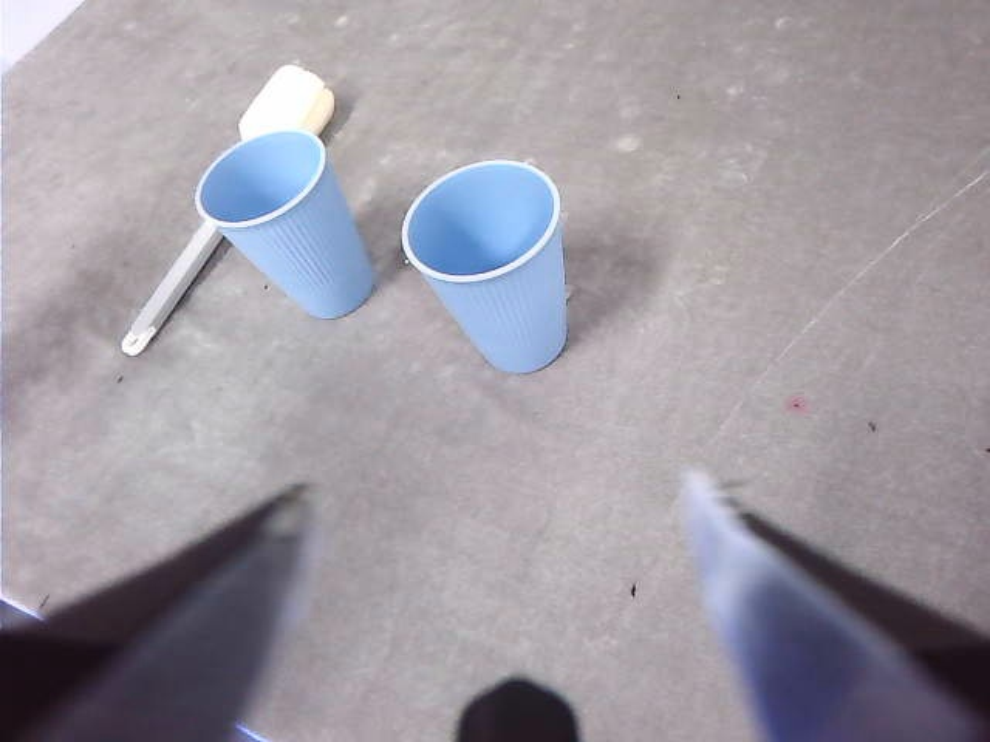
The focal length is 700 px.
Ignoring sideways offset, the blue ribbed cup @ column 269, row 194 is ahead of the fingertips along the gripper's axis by 35.2 centimeters.
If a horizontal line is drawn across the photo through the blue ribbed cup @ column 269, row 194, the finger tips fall below it.
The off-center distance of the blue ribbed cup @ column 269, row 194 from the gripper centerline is 15.4 centimeters to the left.
